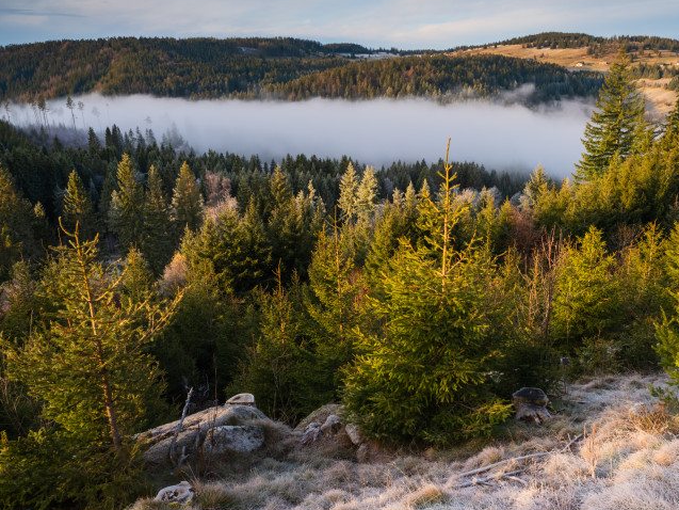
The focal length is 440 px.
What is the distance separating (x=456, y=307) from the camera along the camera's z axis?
1023cm

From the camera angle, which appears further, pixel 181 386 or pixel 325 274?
pixel 181 386

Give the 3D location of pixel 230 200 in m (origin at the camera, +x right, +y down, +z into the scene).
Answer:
(-16.14, -8.51, 71.30)

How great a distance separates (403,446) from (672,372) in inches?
257

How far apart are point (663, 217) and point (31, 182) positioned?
9854cm

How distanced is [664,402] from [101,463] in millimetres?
12609

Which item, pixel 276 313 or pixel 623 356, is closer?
pixel 623 356

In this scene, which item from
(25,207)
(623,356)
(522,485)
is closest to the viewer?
(522,485)

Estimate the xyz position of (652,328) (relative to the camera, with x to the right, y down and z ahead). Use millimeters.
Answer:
(11601, 2727, 14745)

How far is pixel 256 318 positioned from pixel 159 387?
32.4ft

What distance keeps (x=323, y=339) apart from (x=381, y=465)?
8593 mm

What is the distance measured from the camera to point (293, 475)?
35.4 feet

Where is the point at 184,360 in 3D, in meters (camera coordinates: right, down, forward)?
(-8.65, 6.05, 27.32)

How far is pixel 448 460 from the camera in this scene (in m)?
9.90

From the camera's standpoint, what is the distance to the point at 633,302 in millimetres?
17250

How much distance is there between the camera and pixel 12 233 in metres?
58.7

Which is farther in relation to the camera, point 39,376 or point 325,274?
point 325,274

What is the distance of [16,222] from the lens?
5964 centimetres

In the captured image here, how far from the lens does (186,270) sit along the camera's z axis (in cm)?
3922

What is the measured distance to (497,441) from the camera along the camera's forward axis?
998cm

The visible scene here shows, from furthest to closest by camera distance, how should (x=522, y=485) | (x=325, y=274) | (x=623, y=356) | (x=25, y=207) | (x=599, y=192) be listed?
(x=25, y=207) > (x=599, y=192) > (x=325, y=274) > (x=623, y=356) > (x=522, y=485)

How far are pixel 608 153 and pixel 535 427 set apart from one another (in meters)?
39.3

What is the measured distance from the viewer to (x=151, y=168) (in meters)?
68.4
